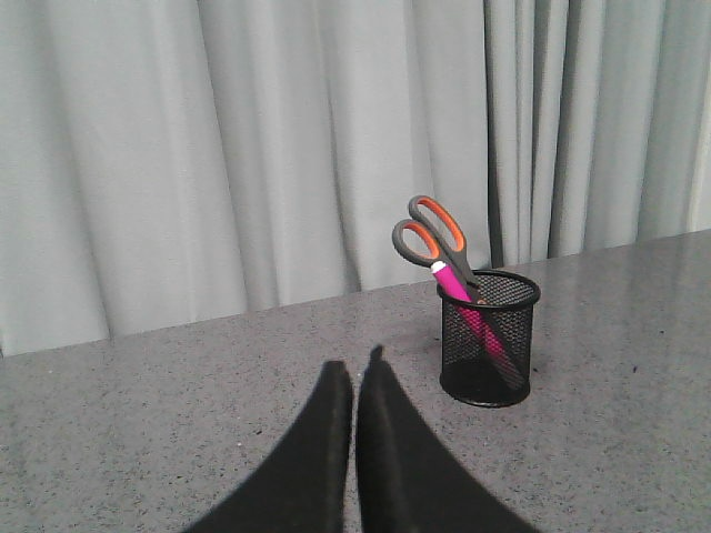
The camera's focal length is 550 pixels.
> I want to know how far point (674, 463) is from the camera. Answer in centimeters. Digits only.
40.5
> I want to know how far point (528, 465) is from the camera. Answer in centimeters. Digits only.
40.7
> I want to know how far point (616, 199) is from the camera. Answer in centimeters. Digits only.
89.1
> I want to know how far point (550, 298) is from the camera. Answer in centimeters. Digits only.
70.2
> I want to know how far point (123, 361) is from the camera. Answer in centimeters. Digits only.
57.4
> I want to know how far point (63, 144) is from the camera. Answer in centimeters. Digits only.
57.4
